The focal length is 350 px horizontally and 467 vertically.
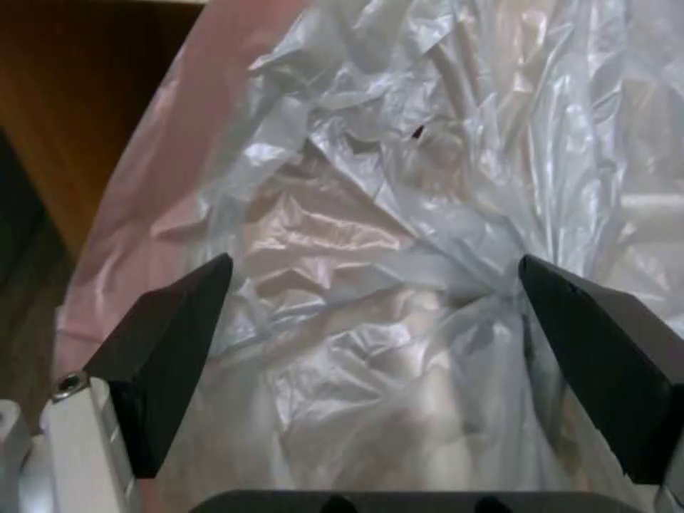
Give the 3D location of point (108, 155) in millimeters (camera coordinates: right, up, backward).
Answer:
(-274, 89, -404)

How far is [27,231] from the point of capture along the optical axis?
18.79 inches

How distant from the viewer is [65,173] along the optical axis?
344 millimetres

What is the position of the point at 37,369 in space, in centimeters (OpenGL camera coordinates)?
(-35.2, -9.8, -39.8)

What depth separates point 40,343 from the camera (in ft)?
1.363

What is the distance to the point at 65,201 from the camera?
0.347 m

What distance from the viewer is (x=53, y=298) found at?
446mm

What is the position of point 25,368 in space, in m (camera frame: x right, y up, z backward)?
(-0.366, -0.096, -0.398)

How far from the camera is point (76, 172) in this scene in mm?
356

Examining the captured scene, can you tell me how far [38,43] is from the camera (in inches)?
11.93

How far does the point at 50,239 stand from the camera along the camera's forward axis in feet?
1.603

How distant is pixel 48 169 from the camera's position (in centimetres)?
32.4
